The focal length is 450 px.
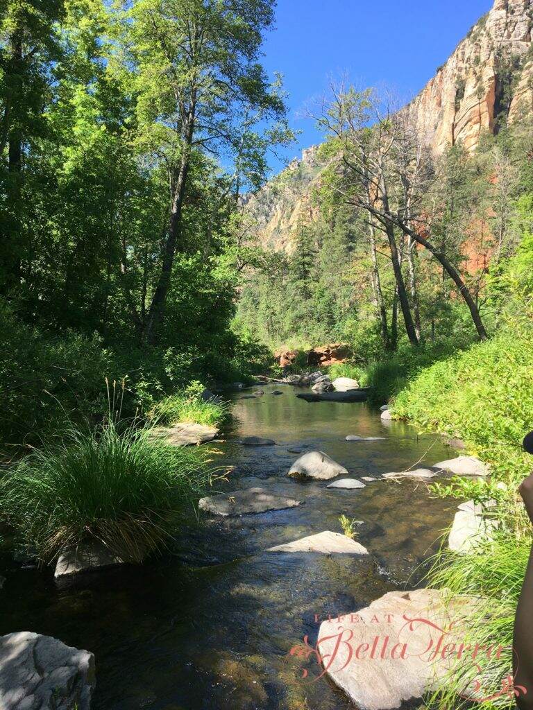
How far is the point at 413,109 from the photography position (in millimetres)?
20453

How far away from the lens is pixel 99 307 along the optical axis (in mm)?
14266

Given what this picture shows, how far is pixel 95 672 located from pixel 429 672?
6.85 feet

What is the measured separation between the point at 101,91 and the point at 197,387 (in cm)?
1334

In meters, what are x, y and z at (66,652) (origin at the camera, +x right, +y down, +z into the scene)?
(-1.16, 1.74, 2.62)

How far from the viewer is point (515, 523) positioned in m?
3.45

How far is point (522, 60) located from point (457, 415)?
284 ft

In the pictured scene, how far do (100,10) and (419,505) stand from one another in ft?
71.4

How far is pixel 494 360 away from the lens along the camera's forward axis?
9.55 meters

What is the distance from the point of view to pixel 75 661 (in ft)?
8.40

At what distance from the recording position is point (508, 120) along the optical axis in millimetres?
57750

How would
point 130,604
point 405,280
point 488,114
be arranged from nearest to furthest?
1. point 130,604
2. point 405,280
3. point 488,114

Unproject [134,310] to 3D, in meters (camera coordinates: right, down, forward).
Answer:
(-4.38, -1.47, 14.91)

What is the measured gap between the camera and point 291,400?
20766mm

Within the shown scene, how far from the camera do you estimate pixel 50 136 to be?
39.0 feet

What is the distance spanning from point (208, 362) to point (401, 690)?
16967 millimetres

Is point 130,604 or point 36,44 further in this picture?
point 36,44

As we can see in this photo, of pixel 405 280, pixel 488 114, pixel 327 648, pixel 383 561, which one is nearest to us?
pixel 327 648

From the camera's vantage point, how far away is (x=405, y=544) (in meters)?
4.91

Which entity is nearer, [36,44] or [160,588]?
[160,588]

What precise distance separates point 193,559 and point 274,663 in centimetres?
179

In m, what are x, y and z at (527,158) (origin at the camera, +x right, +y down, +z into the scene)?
(22.98, -17.35, 39.50)

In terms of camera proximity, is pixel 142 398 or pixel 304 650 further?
pixel 142 398
